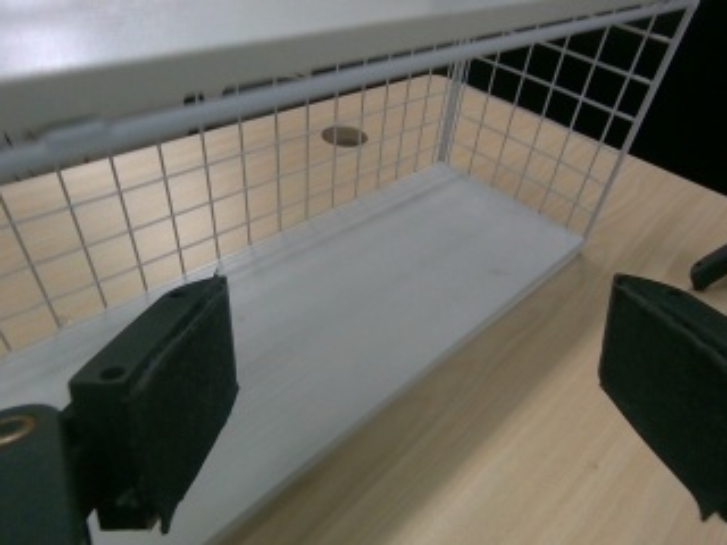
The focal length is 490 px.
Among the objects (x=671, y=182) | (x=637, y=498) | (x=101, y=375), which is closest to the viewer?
(x=101, y=375)

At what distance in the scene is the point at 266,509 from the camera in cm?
22.9

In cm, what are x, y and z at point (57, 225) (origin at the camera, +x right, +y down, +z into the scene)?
(-22.7, -3.5, 36.8)

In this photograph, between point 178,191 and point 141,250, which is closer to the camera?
point 141,250

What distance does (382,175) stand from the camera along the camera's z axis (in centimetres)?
46.8

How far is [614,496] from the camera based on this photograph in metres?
0.25

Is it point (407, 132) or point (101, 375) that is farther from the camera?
point (407, 132)

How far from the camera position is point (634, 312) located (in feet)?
0.28

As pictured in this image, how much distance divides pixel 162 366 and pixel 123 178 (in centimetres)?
40.6

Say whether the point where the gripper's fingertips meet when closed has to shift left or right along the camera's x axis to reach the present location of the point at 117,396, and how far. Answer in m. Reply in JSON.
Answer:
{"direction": "left", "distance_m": 0.043}

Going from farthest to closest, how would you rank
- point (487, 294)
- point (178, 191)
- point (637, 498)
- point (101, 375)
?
point (178, 191) > point (487, 294) > point (637, 498) > point (101, 375)

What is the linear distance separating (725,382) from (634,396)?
0.02 metres

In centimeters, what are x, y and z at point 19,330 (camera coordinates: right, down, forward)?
(-20.4, 3.4, 29.3)

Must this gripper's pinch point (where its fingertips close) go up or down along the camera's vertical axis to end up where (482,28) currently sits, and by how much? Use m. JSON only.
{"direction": "up", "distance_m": 0.090}

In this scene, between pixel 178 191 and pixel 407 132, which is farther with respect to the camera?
pixel 407 132

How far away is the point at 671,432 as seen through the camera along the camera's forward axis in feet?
0.26

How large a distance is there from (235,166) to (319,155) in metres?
0.08

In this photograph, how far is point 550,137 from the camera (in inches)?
22.60

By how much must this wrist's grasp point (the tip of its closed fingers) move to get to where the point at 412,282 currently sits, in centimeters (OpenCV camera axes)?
(2.2, -0.1, 22.0)

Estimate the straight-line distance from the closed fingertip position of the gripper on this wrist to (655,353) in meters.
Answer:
0.05

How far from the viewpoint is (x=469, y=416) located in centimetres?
27.6

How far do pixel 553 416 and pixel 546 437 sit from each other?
0.051 feet

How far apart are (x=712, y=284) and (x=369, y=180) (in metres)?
0.30

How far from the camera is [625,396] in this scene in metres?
0.09

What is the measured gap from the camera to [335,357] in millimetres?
283

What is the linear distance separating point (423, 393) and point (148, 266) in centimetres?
20.5

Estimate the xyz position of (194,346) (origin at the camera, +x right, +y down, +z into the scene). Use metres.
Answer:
(-0.027, 0.012, 0.080)
